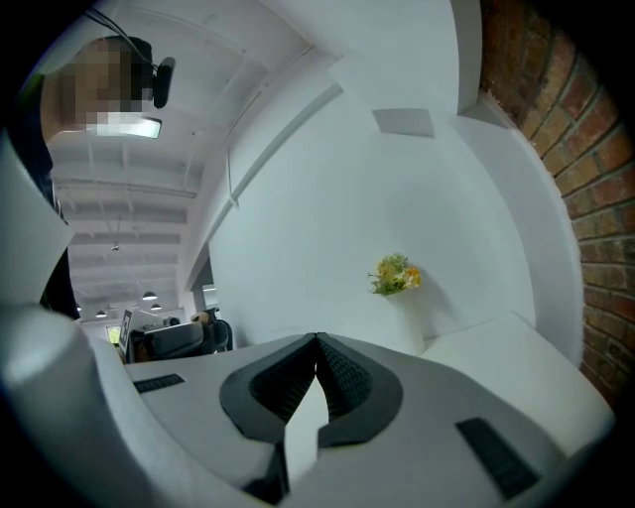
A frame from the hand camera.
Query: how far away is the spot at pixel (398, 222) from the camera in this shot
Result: 518 mm
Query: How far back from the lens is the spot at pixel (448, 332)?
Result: 402 mm
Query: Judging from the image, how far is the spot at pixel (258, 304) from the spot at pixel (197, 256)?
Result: 1886 mm
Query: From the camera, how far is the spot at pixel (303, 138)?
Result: 802 mm
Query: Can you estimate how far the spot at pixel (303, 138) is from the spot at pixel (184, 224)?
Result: 3856 mm
